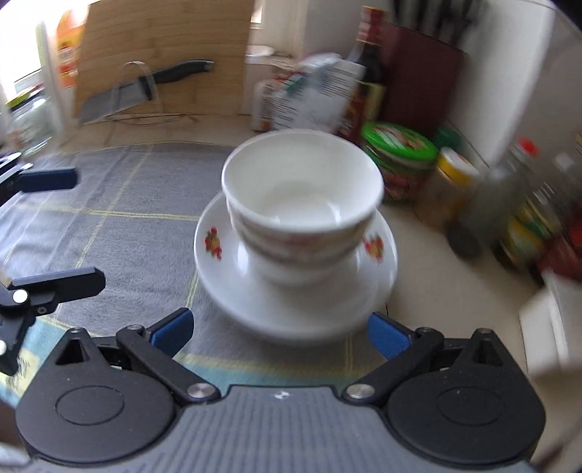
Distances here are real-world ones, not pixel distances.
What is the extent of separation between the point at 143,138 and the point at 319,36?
1.175 feet

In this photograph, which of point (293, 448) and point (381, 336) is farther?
point (381, 336)

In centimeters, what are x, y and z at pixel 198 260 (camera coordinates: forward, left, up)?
(21.4, 6.8, -1.0)

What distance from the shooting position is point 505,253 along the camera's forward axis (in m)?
0.285

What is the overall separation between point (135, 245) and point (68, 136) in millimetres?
410

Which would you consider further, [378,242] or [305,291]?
[378,242]

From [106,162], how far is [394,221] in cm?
44.9

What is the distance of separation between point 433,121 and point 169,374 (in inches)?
18.08

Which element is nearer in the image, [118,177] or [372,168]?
[372,168]

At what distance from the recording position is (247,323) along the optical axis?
0.188 meters

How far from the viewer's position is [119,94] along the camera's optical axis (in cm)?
34.6

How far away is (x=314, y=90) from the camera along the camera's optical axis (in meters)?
0.340

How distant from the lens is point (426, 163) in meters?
0.290

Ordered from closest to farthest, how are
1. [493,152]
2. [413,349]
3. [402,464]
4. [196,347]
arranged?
1. [402,464]
2. [413,349]
3. [196,347]
4. [493,152]

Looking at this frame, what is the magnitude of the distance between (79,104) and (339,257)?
1.808 feet

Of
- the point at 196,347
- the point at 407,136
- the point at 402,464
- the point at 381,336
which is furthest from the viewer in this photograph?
the point at 407,136

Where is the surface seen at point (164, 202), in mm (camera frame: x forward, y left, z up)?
(312, 145, 57)

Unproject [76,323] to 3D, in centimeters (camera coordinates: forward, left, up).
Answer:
(20.4, 20.3, -7.4)

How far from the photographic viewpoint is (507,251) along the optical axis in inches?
10.95

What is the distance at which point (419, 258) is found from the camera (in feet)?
0.951

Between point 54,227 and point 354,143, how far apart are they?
0.464 metres

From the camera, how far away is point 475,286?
27.1 centimetres

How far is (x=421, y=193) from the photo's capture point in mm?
322
